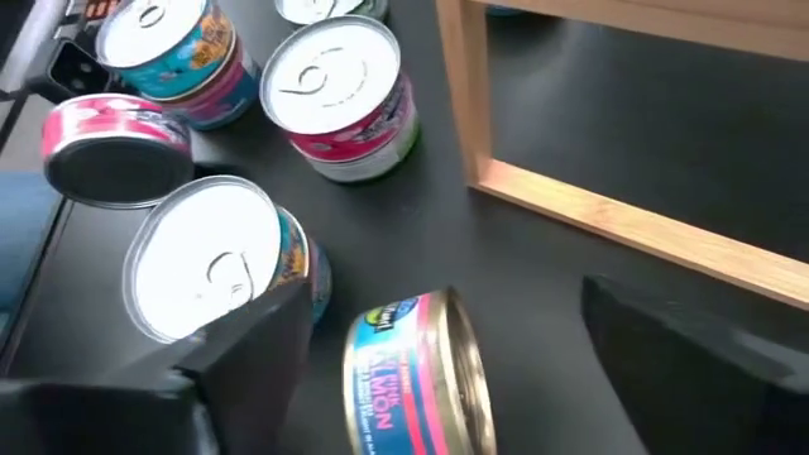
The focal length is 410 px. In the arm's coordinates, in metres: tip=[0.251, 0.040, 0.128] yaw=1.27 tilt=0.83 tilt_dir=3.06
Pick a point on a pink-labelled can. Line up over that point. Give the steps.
Pink-labelled can: at (116, 144)
Where the gripper would land: (473, 357)
Gap right in the image ≈ -0.203 m
Gap up in the image ≈ 0.122 m
Image right, in the arm's axes = (cos(yaw), sin(yaw)) = (cos(1.27), sin(1.27)) = (0.296, 0.955)
Image up, in the arm's axes = (-sin(yaw), cos(yaw)) = (-0.955, 0.296)
Move = gap right × image right + gap up × image up = -0.203 × (0.296, 0.955) + 0.122 × (-0.955, 0.296) = (-0.177, -0.158) m
Goal = tip + move = (0.251, 0.040) + (-0.177, -0.158) = (0.074, -0.118) m
Distance to move = √((-0.177)² + (-0.158)²) = 0.237 m
Lined up already (within 0.02 m)? 0.237 ≥ 0.02, so no
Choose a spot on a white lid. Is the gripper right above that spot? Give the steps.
White lid: at (330, 75)
Where the gripper would land: (473, 357)
Gap right in the image ≈ -0.069 m
Gap up in the image ≈ 0.155 m
Image right, in the arm's axes = (cos(yaw), sin(yaw)) = (cos(1.27), sin(1.27)) = (0.296, 0.955)
Image up, in the arm's axes = (-sin(yaw), cos(yaw)) = (-0.955, 0.296)
Move = gap right × image right + gap up × image up = -0.069 × (0.296, 0.955) + 0.155 × (-0.955, 0.296) = (-0.168, -0.020) m
Goal = tip + move = (0.251, 0.040) + (-0.168, -0.020) = (0.083, 0.020) m
Distance to move = √((-0.168)² + (-0.020)²) = 0.169 m
Lined up (within 0.02 m)? 0.169 ≥ 0.02, so no
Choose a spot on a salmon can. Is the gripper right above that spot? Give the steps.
Salmon can: at (164, 38)
Where the gripper would land: (473, 357)
Gap right in the image ≈ -0.183 m
Gap up in the image ≈ 0.199 m
Image right, in the arm's axes = (cos(yaw), sin(yaw)) = (cos(1.27), sin(1.27)) = (0.296, 0.955)
Image up, in the arm's axes = (-sin(yaw), cos(yaw)) = (-0.955, 0.296)
Move = gap right × image right + gap up × image up = -0.183 × (0.296, 0.955) + 0.199 × (-0.955, 0.296) = (-0.244, -0.116) m
Goal = tip + move = (0.251, 0.040) + (-0.244, -0.116) = (0.007, -0.076) m
Distance to move = √((-0.244)² + (-0.116)²) = 0.270 m
Lined up (within 0.02 m)? 0.270 ≥ 0.02, so no
